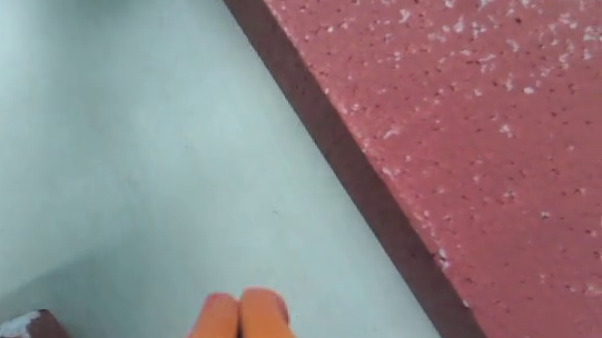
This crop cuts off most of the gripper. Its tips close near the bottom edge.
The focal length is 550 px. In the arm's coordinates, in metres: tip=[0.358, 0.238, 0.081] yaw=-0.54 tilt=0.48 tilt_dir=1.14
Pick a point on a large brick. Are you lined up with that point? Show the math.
Large brick: pixel (467, 111)
Spot straight below the gripper: (251, 297)
Gap right in the image ≈ 0.069 m
Gap up in the image ≈ 0.064 m
Image right, in the arm's axes = (cos(yaw), sin(yaw)) = (cos(-0.54), sin(-0.54)) = (0.858, -0.514)
Image up, in the arm's axes = (-sin(yaw), cos(yaw)) = (0.514, 0.858)
Move = gap right × image right + gap up × image up = 0.069 × (0.858, -0.514) + 0.064 × (0.514, 0.858) = (0.092, 0.019) m
New position = tip + move = (0.358, 0.238) + (0.092, 0.019) = (0.450, 0.257) m
Distance to move = √(0.092² + 0.019²) = 0.094 m
Lined up (within 0.02 m)? 0.094 ≥ 0.02, so no
